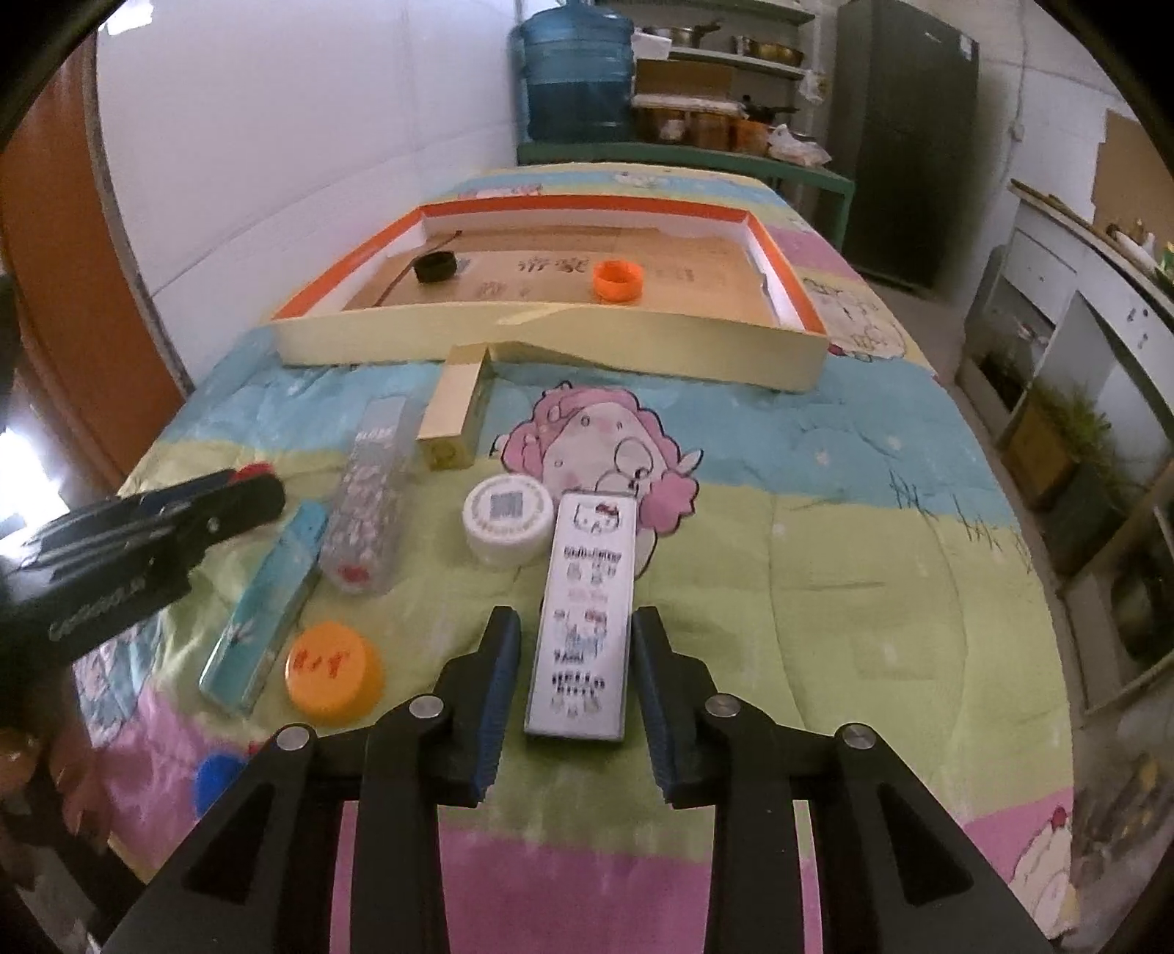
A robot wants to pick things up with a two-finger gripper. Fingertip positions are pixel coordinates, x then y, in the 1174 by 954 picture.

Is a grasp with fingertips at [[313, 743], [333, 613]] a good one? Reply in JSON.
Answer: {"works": true}

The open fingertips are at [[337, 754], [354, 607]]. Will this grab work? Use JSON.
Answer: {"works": true}

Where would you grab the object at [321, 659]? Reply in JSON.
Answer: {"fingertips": [[321, 747], [354, 611]]}

